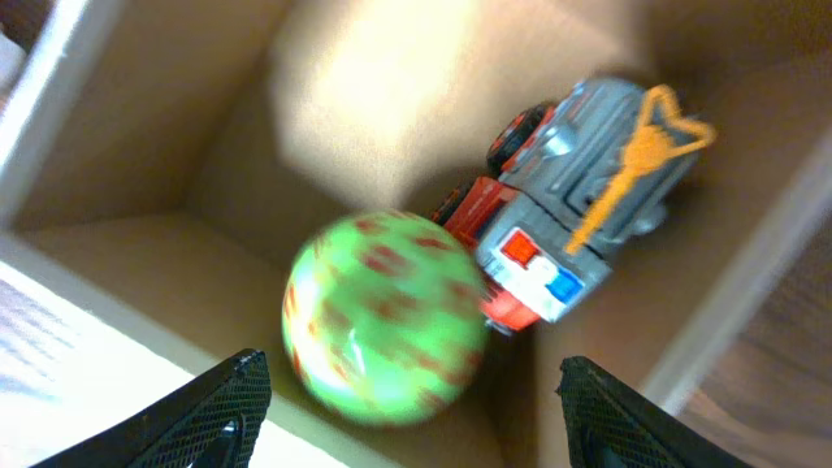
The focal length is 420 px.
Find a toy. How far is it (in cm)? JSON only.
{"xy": [590, 156], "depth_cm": 13.7}
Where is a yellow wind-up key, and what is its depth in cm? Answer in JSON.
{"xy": [648, 151], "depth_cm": 12.7}
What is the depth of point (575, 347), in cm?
16.1
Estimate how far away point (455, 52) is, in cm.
19.5
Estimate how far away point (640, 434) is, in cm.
6.5
